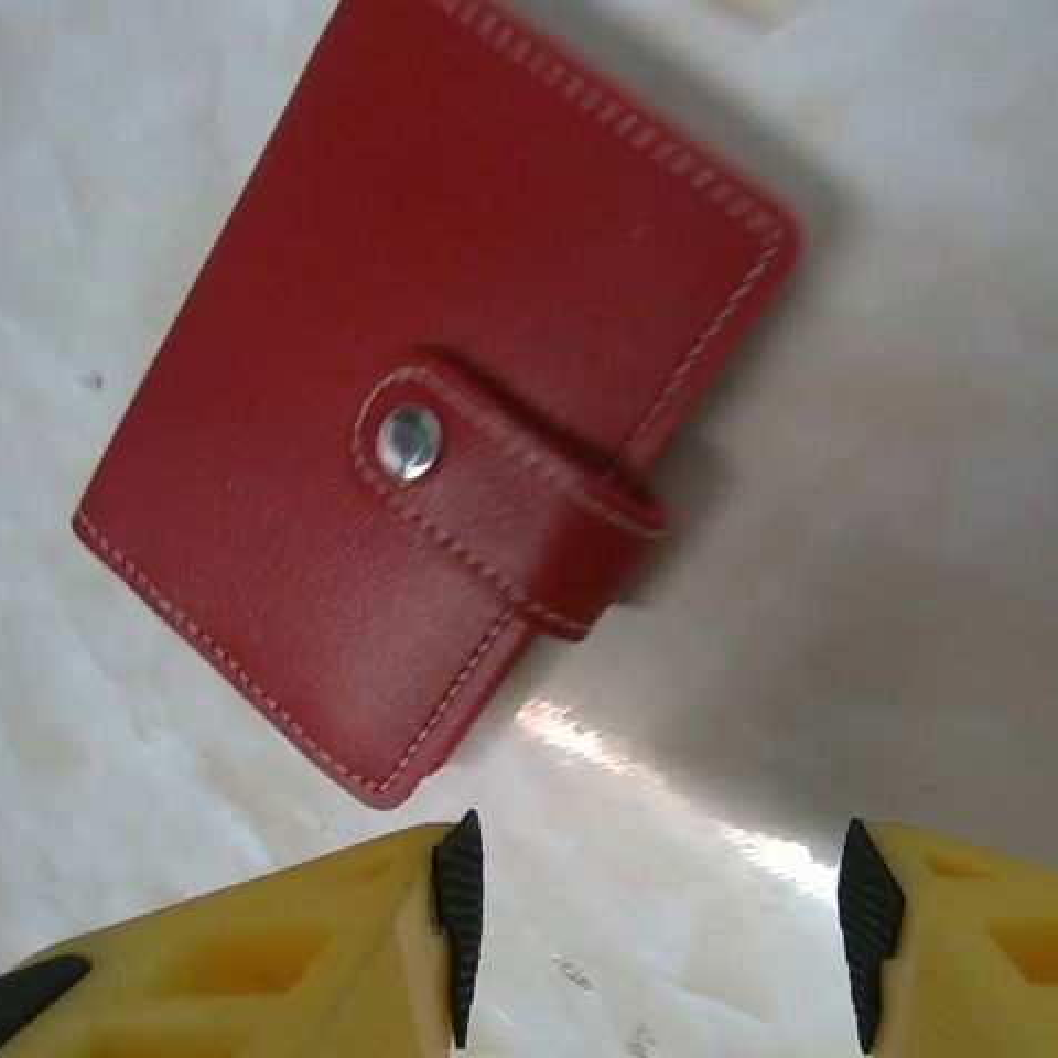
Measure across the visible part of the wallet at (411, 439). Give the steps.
Real span: about 10.4 cm
Edges: (266, 717), (601, 76)
Span in the image = sqrt((601 - 266)^2 + (717 - 76)^2) = 723 px
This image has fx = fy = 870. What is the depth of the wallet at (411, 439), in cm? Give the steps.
Depth = focal length * real span / span in the image = 870 * 10.4 / 723 = 12.5 cm
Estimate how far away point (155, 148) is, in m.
0.153
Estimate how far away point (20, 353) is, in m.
0.168
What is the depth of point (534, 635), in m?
0.123
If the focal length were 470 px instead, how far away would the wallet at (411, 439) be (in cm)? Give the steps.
Depth = focal length * real span / span in the image = 470 * 10.4 / 723 = 6.8 cm
